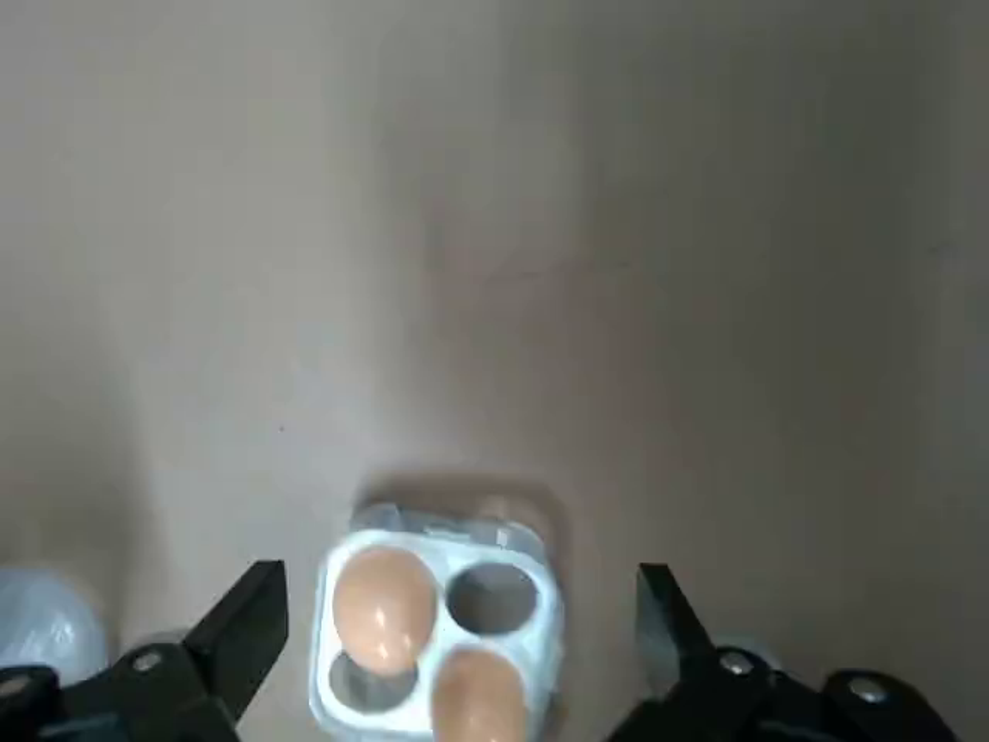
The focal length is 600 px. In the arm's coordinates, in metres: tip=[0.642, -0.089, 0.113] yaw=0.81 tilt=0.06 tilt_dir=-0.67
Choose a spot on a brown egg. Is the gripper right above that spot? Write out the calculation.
Brown egg: at (387, 591)
Where the gripper would land: (482, 442)
Error right in the picture ~ -0.037 m
Error up in the picture ~ -0.048 m
Picture right, in the arm's axes = (cos(yaw), sin(yaw)) = (cos(0.81), sin(0.81)) = (0.689, 0.724)
Picture up, in the arm's axes = (-sin(yaw), cos(yaw)) = (-0.724, 0.689)
Move = error right * picture right + error up * picture up = -0.037 * (0.689, 0.724) + (-0.048) * (-0.724, 0.689) = (0.009, -0.060) m
New position = tip + move = (0.642, -0.089) + (0.009, -0.060) = (0.651, -0.149) m
Length of the move = sqrt(0.009**2 + (-0.060)**2) = 0.061 m
Lined up (within 0.02 m)? 0.061 >= 0.02, so no
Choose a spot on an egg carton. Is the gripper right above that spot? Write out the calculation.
Egg carton: at (356, 704)
Where the gripper would land: (482, 442)
Error right in the picture ~ -0.057 m
Error up in the picture ~ -0.113 m
Picture right, in the arm's axes = (cos(yaw), sin(yaw)) = (cos(0.81), sin(0.81)) = (0.689, 0.724)
Picture up, in the arm's axes = (-sin(yaw), cos(yaw)) = (-0.724, 0.689)
Move = error right * picture right + error up * picture up = -0.057 * (0.689, 0.724) + (-0.113) * (-0.724, 0.689) = (0.043, -0.119) m
New position = tip + move = (0.642, -0.089) + (0.043, -0.119) = (0.685, -0.208) m
Length of the move = sqrt(0.043**2 + (-0.119)**2) = 0.127 m
Lined up (within 0.02 m)? 0.127 >= 0.02, so no
